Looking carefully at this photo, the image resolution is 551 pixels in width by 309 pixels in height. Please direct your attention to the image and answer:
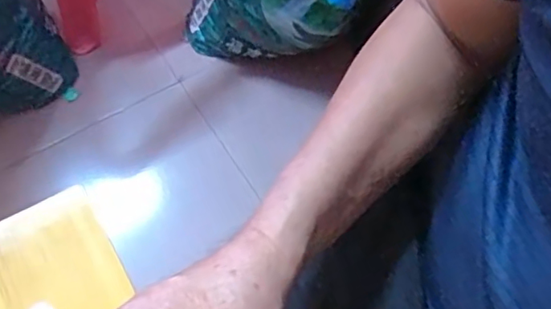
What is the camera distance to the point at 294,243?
29.8cm

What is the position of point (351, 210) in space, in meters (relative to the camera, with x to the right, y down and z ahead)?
(0.046, 0.034, 0.346)

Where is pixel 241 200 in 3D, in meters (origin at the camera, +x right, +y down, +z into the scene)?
(-0.066, 0.087, 1.063)

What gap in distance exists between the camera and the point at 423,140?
36.9 centimetres

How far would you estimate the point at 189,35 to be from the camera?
3.370 ft

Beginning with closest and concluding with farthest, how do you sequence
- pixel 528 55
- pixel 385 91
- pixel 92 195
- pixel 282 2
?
1. pixel 528 55
2. pixel 385 91
3. pixel 282 2
4. pixel 92 195

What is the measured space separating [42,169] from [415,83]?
2.539 feet

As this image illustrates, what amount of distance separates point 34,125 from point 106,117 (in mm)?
120

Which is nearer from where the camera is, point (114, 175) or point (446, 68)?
point (446, 68)

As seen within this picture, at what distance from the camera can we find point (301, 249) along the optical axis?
30.1 cm

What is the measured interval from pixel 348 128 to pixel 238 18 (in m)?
0.633

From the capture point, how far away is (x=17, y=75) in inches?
34.19

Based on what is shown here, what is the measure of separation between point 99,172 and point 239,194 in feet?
0.872

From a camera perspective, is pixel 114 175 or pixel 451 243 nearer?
pixel 451 243

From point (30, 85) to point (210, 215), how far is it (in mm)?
392

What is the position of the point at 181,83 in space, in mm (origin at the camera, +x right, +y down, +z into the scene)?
(-170, -128, 999)

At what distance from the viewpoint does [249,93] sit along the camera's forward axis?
1.009 meters

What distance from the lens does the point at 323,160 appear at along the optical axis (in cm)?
32.9

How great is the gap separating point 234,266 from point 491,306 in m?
0.165

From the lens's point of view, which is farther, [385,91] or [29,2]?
[29,2]

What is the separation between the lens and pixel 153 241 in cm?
100.3

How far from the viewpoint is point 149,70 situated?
0.995m

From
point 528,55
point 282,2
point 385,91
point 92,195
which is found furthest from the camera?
point 92,195
